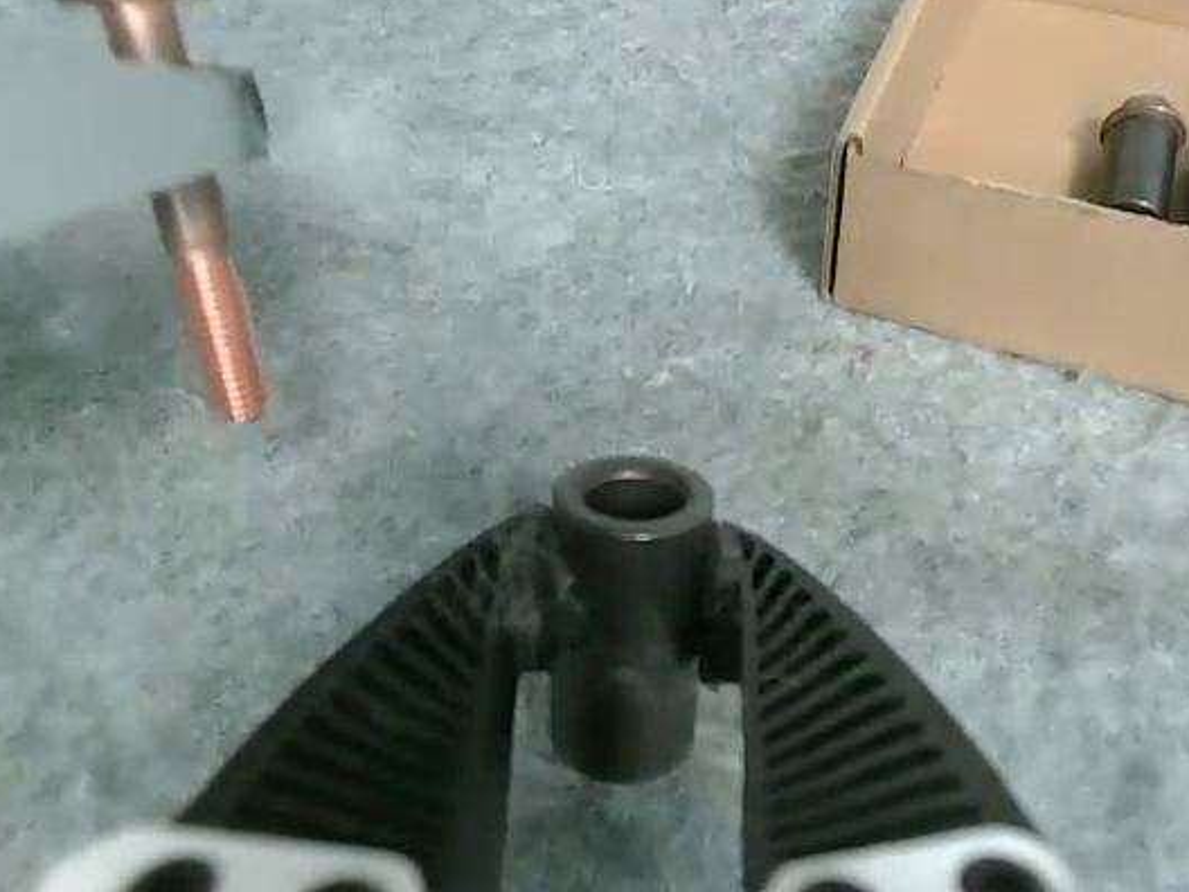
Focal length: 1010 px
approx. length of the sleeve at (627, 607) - 3.8 centimetres
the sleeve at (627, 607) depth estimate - 10.9 centimetres
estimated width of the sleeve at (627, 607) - 1.6 centimetres
